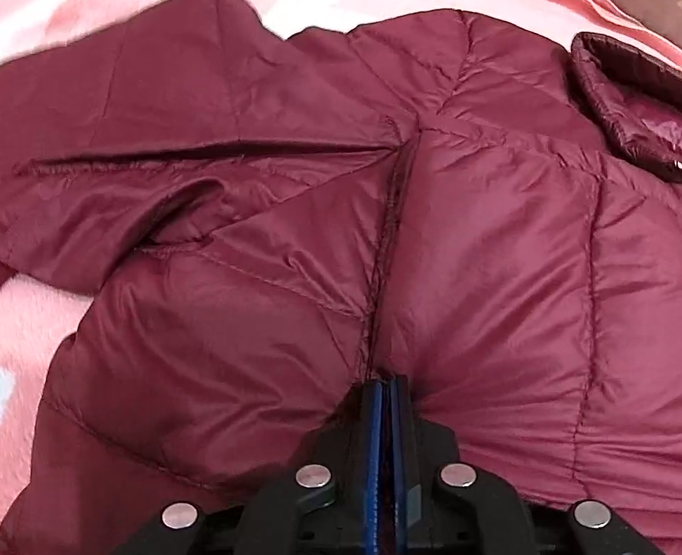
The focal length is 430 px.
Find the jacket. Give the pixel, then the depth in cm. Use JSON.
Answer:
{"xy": [525, 246], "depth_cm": 13.0}

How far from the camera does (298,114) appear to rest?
6.18 inches

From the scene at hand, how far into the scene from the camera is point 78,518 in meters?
0.08

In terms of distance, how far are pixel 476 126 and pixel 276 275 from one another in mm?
114

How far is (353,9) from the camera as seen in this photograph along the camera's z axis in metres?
0.26

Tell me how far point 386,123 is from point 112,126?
4.38 inches

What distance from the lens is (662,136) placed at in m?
0.21

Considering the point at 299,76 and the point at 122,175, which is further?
the point at 299,76

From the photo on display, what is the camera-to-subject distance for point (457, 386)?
0.11 m

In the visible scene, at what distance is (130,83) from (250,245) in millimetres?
106

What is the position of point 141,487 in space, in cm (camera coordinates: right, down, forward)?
(-4.8, 4.9, 8.6)

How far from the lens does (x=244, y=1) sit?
0.19 meters

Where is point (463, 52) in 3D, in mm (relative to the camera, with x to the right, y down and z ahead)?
(64, -124, 206)

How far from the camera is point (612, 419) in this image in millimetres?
101

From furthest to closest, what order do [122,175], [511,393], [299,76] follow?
[299,76], [122,175], [511,393]

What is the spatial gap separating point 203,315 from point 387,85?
0.439 feet

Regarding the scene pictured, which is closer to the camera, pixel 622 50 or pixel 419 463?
pixel 419 463

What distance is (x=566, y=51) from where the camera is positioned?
22.1cm
